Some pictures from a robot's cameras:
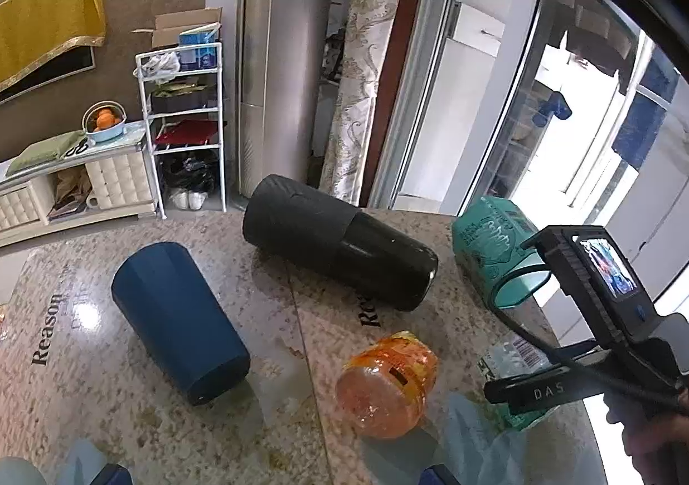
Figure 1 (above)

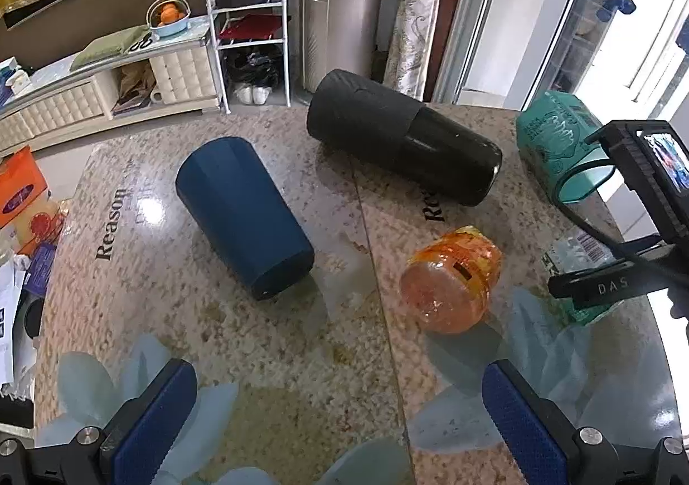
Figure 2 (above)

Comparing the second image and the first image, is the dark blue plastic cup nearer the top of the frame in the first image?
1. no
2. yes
1
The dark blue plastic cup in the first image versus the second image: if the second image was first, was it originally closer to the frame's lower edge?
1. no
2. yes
1
